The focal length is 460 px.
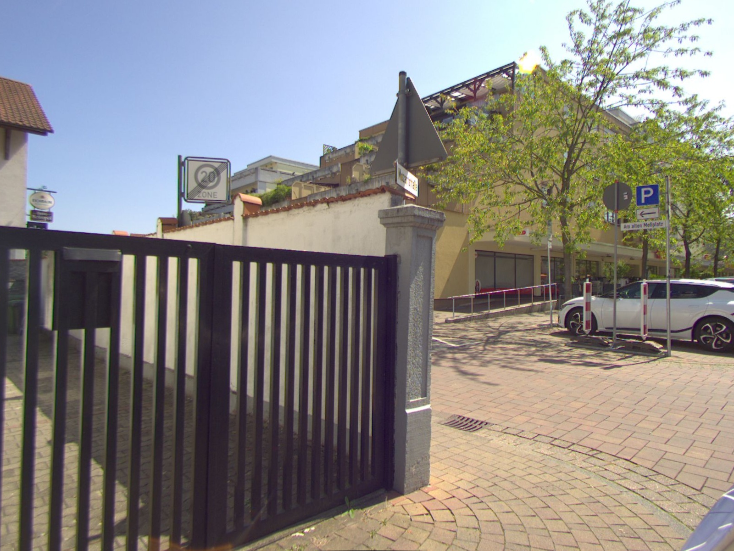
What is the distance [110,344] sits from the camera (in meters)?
8.17

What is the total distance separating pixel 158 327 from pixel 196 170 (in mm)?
2289

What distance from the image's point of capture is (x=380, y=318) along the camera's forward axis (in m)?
16.8

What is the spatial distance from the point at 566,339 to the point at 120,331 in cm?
964

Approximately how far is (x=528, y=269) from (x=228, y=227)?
22.0 m

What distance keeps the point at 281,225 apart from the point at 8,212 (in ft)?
59.4

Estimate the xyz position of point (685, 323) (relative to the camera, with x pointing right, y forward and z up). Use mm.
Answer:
(7225, 10271, -1032)

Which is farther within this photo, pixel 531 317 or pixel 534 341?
pixel 531 317

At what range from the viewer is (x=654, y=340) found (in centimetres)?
1119

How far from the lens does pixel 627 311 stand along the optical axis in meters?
11.1

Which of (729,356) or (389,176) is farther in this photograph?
(389,176)

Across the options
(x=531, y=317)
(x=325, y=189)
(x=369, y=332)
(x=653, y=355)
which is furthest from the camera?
(x=325, y=189)

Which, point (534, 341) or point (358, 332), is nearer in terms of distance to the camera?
point (534, 341)

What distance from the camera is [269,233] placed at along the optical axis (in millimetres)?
4601

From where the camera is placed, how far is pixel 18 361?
28.9 ft

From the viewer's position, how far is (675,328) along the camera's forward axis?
34.2ft

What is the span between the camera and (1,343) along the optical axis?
435 inches

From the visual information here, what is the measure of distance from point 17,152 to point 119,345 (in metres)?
14.3

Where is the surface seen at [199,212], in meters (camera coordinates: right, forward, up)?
(-20.16, 54.88, 7.30)

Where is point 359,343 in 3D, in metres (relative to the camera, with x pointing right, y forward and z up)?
(-0.17, 10.67, -1.53)

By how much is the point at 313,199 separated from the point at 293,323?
114cm

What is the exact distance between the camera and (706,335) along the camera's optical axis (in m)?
9.93

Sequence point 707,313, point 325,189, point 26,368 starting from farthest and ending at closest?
point 325,189, point 707,313, point 26,368
